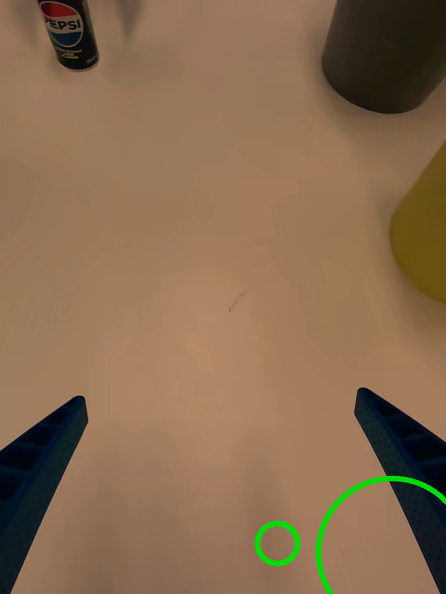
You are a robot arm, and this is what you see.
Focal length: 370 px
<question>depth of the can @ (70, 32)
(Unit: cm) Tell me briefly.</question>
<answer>Looks like 40.4 cm.</answer>
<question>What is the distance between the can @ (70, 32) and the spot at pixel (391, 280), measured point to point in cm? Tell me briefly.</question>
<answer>Just about 45.0 cm.</answer>
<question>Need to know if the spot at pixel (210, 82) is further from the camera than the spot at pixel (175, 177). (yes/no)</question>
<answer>Yes.</answer>
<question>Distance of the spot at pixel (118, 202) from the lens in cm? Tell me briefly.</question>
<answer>38.5 cm or so.</answer>
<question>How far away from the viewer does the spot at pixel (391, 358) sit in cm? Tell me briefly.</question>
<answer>Maybe 35.7 cm.</answer>
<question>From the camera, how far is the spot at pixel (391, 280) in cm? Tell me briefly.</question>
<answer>Estimated at 39.2 cm.</answer>
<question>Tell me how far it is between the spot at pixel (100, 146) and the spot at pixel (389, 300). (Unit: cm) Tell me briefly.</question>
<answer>Close to 35.8 cm.</answer>
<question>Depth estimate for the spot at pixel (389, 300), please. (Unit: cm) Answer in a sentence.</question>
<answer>The depth is 38.2 cm.</answer>
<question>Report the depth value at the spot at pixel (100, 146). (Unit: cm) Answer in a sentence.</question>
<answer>It's 40.8 cm away.</answer>
